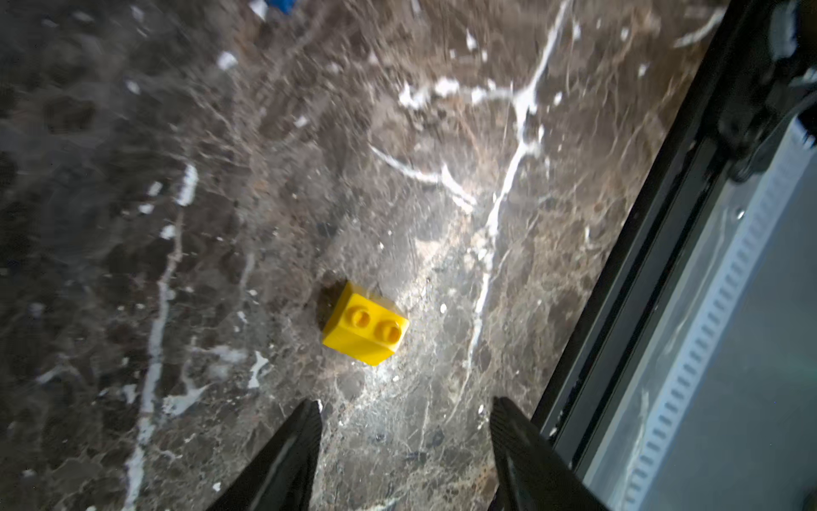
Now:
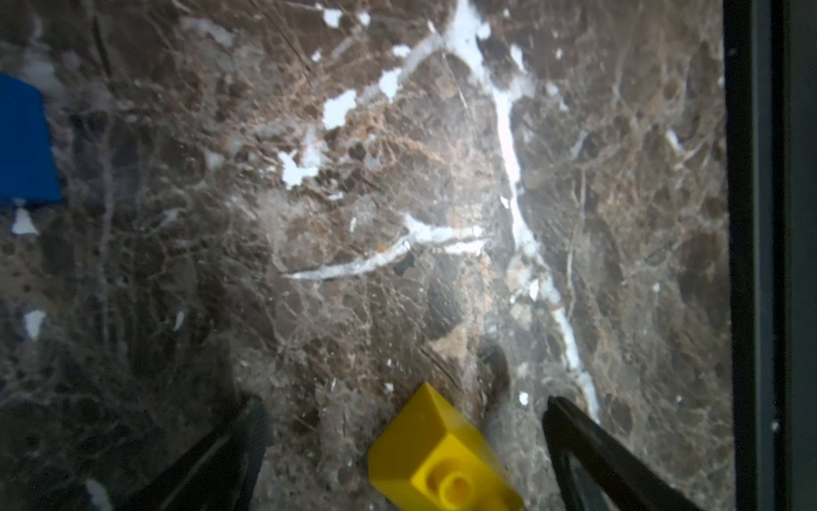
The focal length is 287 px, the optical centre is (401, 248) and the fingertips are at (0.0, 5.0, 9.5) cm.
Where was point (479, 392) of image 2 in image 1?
[423, 287]
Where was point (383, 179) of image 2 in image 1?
[445, 138]
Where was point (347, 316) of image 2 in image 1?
[385, 190]
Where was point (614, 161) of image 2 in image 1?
[555, 220]
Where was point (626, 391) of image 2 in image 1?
[494, 346]
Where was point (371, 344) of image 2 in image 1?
[387, 215]
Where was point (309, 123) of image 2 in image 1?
[428, 81]
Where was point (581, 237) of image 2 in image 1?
[519, 245]
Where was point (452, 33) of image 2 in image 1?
[518, 97]
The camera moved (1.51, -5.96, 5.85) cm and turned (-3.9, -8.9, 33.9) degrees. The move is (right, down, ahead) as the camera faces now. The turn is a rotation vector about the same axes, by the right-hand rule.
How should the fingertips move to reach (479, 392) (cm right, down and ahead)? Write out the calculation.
In image 1: (423, 287)
Lens distortion: small
Without the rotation = (423, 287) rotated by (3.9, 8.9, -33.9) degrees = (479, 237)
Parallax in y = 237 − 392 = -155 px
Pixels from centre = 237 − 248 = -11 px
Depth = (focal length × move down − pixels from centre × move ahead) / parallax = (287 × (-5.96) − (-11) × 5.85) / (-155) = (-1710.52 − (-64.35)) / (-155) = -1646.17 / (-155) = 10.6 cm
Right of the camera ≈ 2.9 cm
Down from the camera ≈ 5.0 cm
Offset = (right, down, depth) − fingertips = (2.9, 5.0, 10.6) − (0.0, 5.0, 9.5) = (2.9, 0.0, 1.1) cm
If I closed now, would that point be between the fingertips? maybe
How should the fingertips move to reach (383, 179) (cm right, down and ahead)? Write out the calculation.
In image 1: (445, 138)
Lens distortion: small
Without the rotation = (445, 138) rotated by (3.9, 8.9, -33.9) degrees = (412, 94)
Parallax in y = 94 − 179 = -85 px
Pixels from centre = 94 − 248 = -154 px
Depth = (focal length × move down − pixels from centre × move ahead) / parallax = (287 × (-5.96) − (-154) × 5.85) / (-85) = (-1710.52 − (-900.9)) / (-85) = -809.62 / (-85) = 9.5 cm
Right of the camera ≈ -0.6 cm
Down from the camera ≈ -2.1 cm
Offset = (right, down, depth) − fingertips = (-0.6, -2.1, 9.5) − (0.0, 5.0, 9.5) = (-0.6, -7.1, 0.0) cm
If I closed now, would that point be between the fingertips? no
